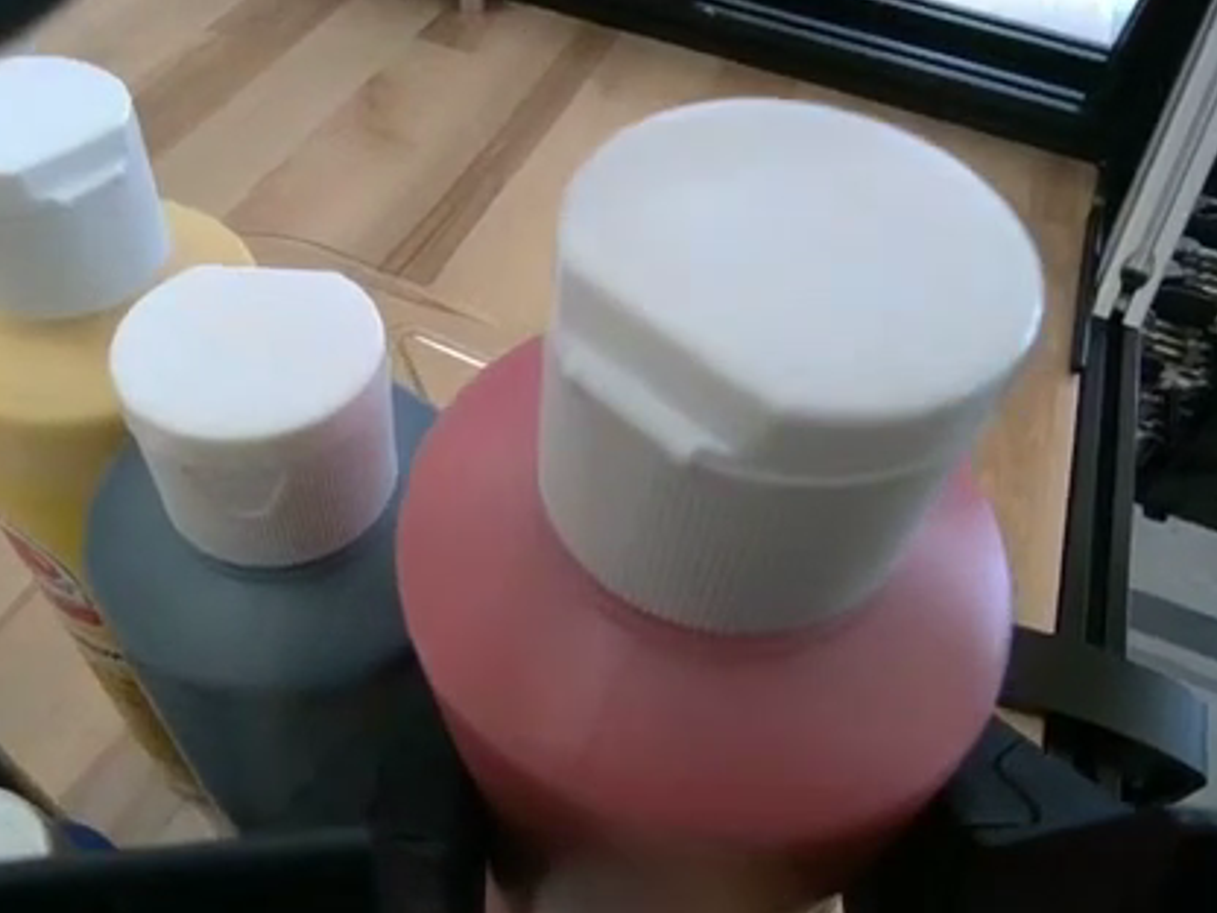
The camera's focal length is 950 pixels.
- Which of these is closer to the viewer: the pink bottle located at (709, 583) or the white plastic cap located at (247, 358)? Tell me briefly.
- Going with the pink bottle.
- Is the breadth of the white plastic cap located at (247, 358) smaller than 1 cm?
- no
